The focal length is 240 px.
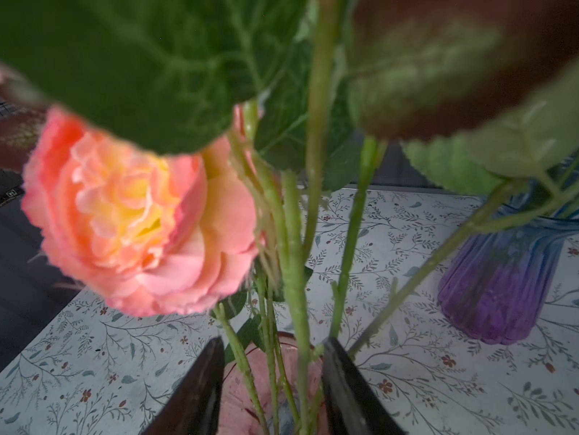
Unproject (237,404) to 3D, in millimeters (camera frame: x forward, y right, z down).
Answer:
(188, -41, 134)

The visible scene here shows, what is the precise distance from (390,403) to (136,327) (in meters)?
0.463

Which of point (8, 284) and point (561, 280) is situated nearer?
point (561, 280)

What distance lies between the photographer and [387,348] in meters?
0.371

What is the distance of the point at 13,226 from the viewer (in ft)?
1.628

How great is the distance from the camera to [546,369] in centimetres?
32.5

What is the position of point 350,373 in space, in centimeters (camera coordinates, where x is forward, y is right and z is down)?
(7.7, 1.9, 4.5)

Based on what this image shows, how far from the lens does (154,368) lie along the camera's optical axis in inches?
16.26

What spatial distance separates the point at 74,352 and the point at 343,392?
625mm

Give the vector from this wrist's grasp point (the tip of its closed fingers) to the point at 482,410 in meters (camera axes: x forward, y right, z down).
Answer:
(0.213, 0.234, 0.164)

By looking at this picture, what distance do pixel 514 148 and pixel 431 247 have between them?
44.1 cm

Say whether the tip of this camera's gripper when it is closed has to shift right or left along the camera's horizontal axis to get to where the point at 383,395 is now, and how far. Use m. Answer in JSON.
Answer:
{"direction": "right", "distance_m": 0.130}

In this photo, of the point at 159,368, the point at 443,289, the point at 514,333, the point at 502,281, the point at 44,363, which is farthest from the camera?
the point at 44,363

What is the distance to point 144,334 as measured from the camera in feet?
1.518

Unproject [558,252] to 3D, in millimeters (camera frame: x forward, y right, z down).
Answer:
(260, 264, 32)

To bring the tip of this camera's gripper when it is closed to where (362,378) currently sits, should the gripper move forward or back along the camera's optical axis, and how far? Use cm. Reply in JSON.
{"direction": "back", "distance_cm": 1.9}

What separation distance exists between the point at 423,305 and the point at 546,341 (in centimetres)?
13.9

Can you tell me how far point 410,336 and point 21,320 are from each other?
820mm

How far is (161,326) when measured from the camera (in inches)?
18.44

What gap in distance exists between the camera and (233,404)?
0.610 ft

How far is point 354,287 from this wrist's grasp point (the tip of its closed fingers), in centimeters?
37.9

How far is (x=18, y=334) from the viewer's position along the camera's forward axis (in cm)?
53.0

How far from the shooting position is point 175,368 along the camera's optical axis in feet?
1.333

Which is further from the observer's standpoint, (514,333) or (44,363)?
(44,363)

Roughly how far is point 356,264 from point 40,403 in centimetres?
61.5

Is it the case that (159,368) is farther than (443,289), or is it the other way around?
(159,368)

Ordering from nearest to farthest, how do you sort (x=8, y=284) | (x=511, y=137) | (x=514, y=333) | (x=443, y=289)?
(x=511, y=137) < (x=514, y=333) < (x=443, y=289) < (x=8, y=284)
